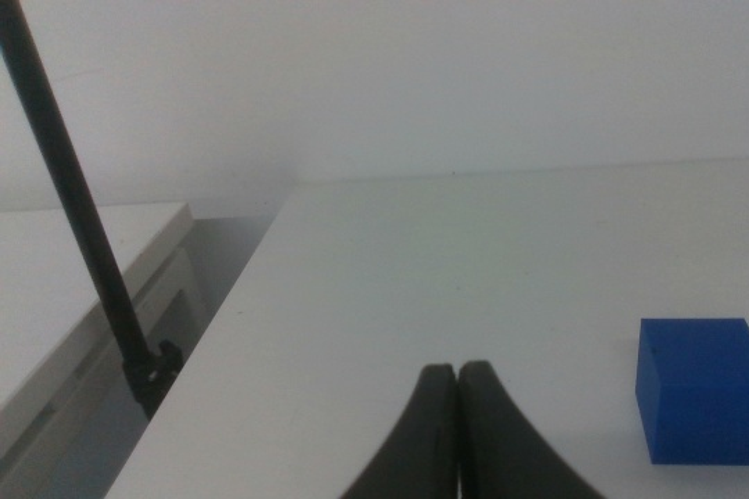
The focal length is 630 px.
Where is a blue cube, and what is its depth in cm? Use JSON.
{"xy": [703, 391], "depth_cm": 27.9}
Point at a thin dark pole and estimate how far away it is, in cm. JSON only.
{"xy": [83, 237], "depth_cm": 41.1}
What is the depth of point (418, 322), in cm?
41.7
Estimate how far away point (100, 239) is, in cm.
41.9
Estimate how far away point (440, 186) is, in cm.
60.5
